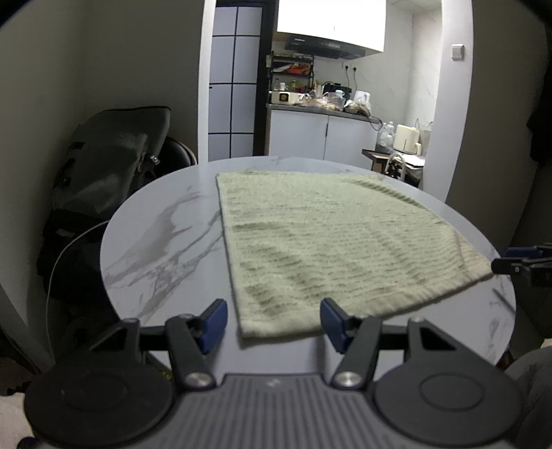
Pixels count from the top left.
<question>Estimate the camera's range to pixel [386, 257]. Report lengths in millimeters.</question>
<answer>Measured from the camera, pixel [386, 257] is 247 millimeters away.</answer>
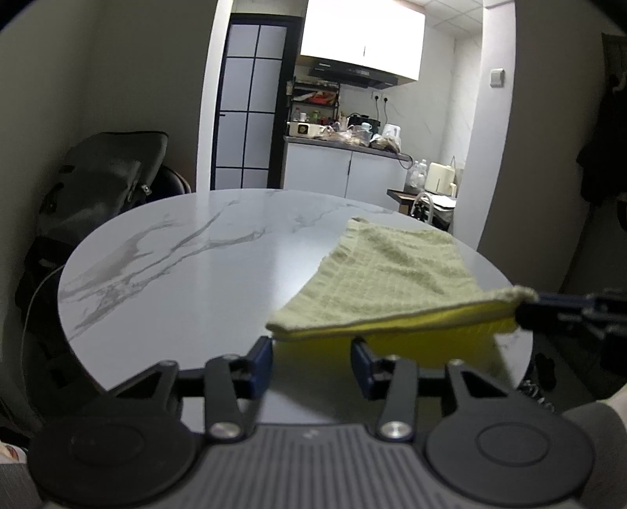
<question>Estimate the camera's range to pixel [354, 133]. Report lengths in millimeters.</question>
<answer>Measured from the camera, pixel [354, 133] is 2039 millimeters away.</answer>
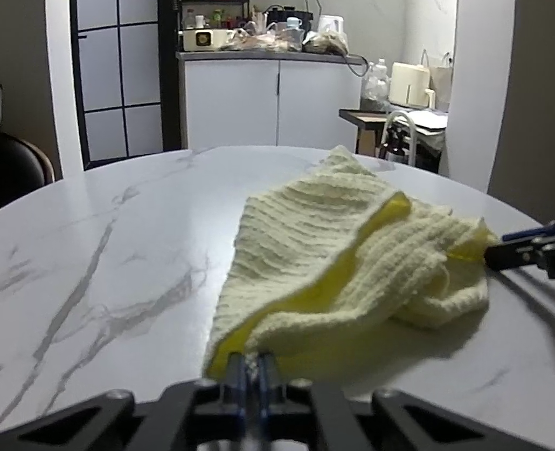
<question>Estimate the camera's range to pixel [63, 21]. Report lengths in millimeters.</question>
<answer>Measured from the camera, pixel [63, 21] is 750 millimeters away.</answer>
